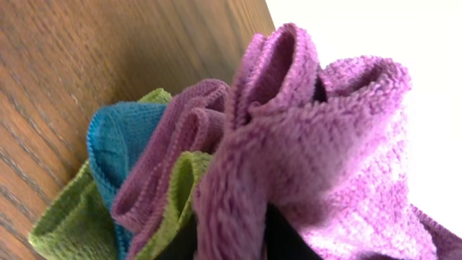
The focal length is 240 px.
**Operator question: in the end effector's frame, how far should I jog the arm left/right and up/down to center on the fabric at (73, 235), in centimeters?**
7.7 centimeters left, then 2.3 centimeters down

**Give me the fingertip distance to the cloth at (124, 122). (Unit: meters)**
0.068 meters

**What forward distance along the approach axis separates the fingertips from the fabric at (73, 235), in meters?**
0.008 meters

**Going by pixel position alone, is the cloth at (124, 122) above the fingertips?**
yes

